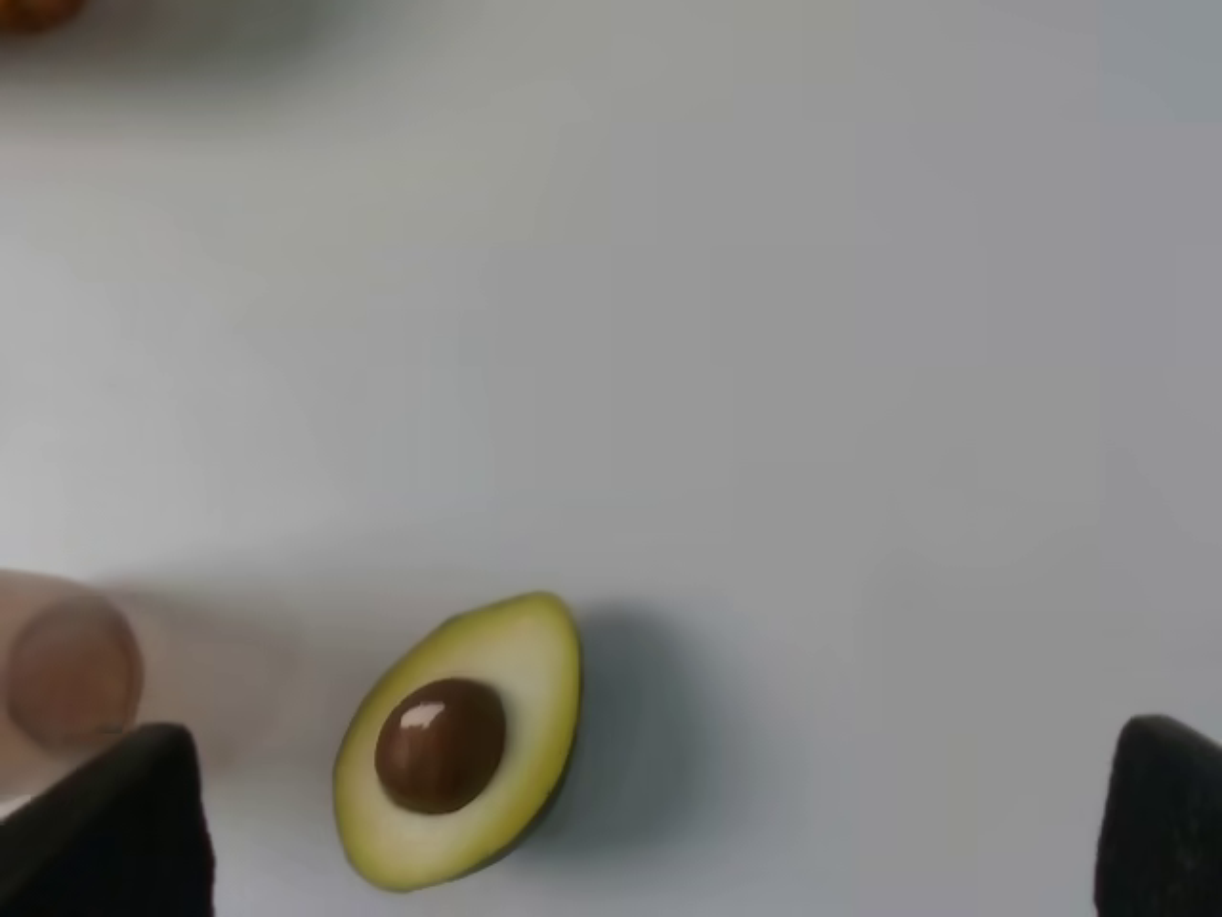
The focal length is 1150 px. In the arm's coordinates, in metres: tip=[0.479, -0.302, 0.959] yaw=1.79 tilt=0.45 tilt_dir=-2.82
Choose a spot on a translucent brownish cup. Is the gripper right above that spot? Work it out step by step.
Translucent brownish cup: pixel (65, 669)
Spot straight below the gripper: (660, 606)
Error right in the image ≈ -0.155 m
Error up in the image ≈ -0.011 m
Image right, in the arm's axes = (cos(yaw), sin(yaw)) = (cos(1.79), sin(1.79)) = (-0.217, 0.976)
Image up, in the arm's axes = (-sin(yaw), cos(yaw)) = (-0.976, -0.217)
Move = error right · image right + error up · image up = -0.155 · (-0.217, 0.976) + (-0.011) · (-0.976, -0.217) = (0.044, -0.149) m
Goal = tip + move = (0.479, -0.302) + (0.044, -0.149) = (0.523, -0.451) m
Distance to move = √(0.044² + (-0.149)²) = 0.155 m
Lined up (within 0.02 m)? 0.155 ≥ 0.02, so no
